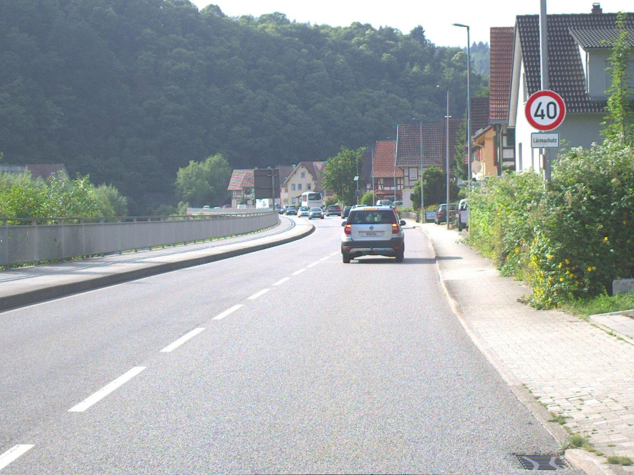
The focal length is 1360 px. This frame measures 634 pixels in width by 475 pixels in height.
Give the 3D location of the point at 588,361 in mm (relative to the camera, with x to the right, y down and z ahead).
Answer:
(2638, 1199, 13155)

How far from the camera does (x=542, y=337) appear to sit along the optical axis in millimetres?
15792

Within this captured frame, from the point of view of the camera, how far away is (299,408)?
34.7ft

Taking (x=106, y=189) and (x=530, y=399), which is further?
(x=106, y=189)

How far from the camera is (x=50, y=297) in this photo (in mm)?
23362

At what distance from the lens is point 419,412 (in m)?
10.3

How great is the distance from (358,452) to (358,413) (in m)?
1.71

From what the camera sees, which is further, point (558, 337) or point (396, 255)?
point (396, 255)

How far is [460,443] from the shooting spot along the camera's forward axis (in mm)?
8903

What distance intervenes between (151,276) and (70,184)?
26.6 ft

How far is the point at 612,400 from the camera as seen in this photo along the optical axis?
411 inches

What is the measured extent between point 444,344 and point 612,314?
10.5 ft

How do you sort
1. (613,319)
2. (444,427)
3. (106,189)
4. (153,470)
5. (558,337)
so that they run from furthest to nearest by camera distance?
(106,189) > (613,319) > (558,337) > (444,427) > (153,470)

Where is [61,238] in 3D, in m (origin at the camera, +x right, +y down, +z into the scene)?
(-6.69, 0.01, 35.64)

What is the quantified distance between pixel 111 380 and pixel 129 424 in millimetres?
2732

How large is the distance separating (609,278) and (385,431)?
9.96 meters

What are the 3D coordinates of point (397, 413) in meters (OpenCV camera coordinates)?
(0.61, 1.33, 10.33)

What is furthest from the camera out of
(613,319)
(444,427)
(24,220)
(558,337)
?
(24,220)

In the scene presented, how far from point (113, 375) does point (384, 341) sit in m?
4.22

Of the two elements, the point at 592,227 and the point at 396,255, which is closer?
the point at 592,227

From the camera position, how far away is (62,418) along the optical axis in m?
10.0

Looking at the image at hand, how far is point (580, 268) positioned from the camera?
750 inches

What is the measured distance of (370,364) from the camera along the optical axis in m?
13.6
